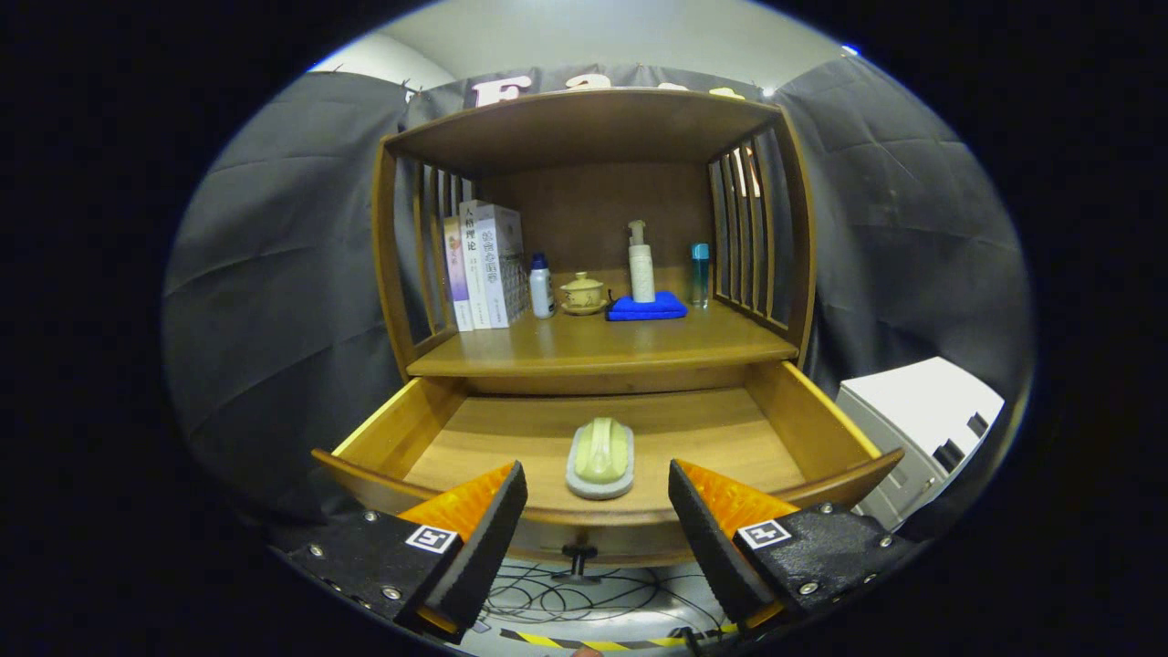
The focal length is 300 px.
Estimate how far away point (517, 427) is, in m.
0.411
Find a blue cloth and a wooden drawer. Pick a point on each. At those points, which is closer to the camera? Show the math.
Blue cloth: pixel (667, 308), depth ~ 50.0 cm
Wooden drawer: pixel (760, 430), depth ~ 34.7 cm
Depths: 34.7 < 50.0
Answer: wooden drawer
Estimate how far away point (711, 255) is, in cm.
61.2
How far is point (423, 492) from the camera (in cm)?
16.5
